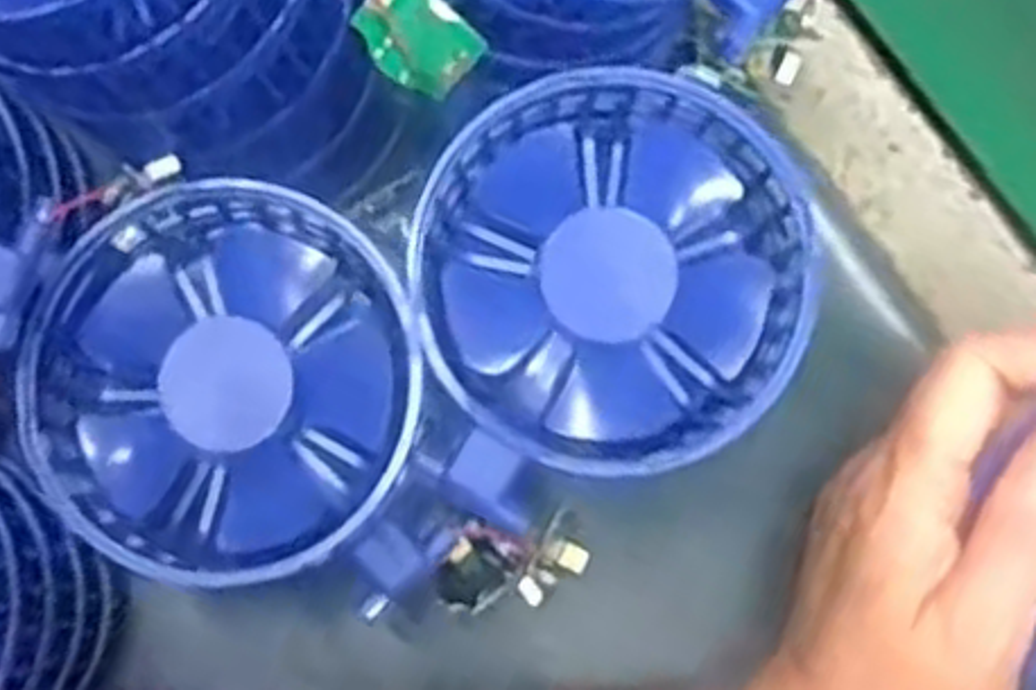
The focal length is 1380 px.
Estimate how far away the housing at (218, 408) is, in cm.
32.8
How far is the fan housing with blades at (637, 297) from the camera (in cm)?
32.6
